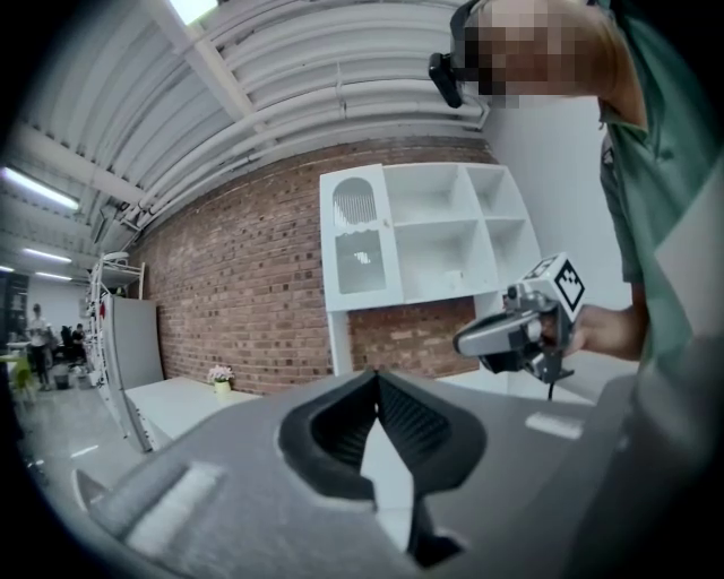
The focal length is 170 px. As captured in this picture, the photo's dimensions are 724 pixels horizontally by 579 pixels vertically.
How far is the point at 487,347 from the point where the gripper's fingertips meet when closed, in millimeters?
144

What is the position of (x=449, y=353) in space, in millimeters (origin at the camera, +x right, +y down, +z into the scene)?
(467, 382, 896)

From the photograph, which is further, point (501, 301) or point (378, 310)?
point (378, 310)

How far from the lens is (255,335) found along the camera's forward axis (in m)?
1.00

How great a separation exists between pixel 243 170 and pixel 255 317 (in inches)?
51.82

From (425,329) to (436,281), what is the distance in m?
0.28

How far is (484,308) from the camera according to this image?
2.398ft

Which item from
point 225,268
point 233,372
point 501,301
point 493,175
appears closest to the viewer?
point 501,301

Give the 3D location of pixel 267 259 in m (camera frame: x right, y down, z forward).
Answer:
(-0.683, -0.189, 1.051)

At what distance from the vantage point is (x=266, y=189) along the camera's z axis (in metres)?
1.13

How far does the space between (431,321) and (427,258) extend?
356mm

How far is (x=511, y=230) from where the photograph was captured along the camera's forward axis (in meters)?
0.74

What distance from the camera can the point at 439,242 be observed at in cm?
89.1

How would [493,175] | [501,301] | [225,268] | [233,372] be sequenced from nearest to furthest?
[501,301], [493,175], [233,372], [225,268]

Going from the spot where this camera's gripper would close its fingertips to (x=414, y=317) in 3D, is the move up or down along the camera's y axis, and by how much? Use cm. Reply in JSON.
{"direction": "down", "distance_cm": 11.5}

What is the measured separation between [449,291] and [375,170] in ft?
2.08

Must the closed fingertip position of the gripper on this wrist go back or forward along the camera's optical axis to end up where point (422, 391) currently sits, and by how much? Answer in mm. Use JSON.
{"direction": "back", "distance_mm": 36}

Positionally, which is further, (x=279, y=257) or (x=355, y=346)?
(x=279, y=257)

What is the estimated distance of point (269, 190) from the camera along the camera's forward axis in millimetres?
1121

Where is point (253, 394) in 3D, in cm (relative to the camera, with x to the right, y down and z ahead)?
(-79.5, 74.3, 94.2)

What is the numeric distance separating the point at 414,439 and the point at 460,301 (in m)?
1.00

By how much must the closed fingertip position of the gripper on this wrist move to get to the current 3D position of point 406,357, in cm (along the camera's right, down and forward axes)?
(20.7, 34.6, 80.2)

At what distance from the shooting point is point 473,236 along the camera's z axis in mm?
720

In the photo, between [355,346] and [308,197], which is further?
[308,197]

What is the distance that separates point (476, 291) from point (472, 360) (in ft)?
1.71

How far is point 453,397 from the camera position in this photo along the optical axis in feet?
0.22

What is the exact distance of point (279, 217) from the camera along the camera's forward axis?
1.08 meters
